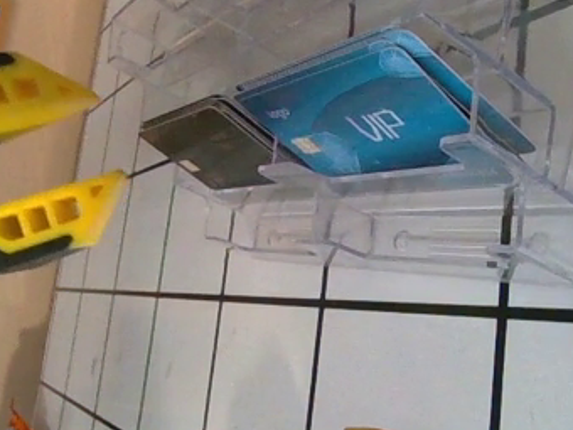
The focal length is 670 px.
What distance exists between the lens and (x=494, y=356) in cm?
21.1

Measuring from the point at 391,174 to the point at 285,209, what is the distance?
0.407 feet

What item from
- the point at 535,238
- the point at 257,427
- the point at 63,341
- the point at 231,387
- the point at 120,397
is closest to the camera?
the point at 535,238

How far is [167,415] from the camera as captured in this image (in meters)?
0.413

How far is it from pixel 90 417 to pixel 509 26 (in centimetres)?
45.5

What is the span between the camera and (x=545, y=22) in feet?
0.720

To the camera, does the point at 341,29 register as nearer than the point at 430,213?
No

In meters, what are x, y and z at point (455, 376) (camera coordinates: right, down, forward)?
(0.057, 0.054, 0.223)

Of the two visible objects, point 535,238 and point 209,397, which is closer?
point 535,238

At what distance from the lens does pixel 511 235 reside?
0.704 ft

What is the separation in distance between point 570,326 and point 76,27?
786 mm

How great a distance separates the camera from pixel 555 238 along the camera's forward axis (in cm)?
20.0

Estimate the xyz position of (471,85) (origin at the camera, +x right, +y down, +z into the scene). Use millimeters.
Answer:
(46, -32, 167)

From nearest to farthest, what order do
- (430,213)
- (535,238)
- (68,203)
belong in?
(535,238) < (430,213) < (68,203)

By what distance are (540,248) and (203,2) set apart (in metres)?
0.357

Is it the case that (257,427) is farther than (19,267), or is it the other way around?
(257,427)

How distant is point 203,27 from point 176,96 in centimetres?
5.7

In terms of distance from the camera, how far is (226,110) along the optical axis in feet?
0.799

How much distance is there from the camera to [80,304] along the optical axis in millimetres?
632

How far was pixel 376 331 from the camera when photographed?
26.1 centimetres

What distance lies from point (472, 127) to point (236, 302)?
0.715 ft

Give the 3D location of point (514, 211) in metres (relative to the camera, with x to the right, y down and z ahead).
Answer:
(0.073, -0.001, 0.215)

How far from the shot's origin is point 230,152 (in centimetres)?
26.8
